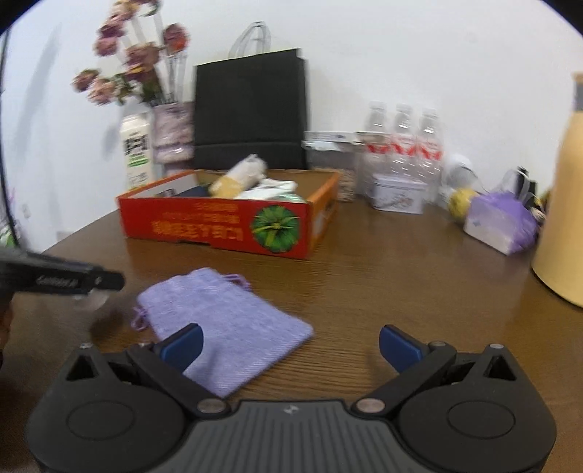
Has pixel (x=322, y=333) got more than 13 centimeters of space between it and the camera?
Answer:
Yep
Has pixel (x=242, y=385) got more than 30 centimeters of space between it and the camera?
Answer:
Nope
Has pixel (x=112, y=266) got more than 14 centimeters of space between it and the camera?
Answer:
Yep
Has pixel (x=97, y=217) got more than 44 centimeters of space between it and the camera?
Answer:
Yep
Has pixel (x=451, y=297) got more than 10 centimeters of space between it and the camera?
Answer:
Yep
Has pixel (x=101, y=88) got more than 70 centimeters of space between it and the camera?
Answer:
Nope
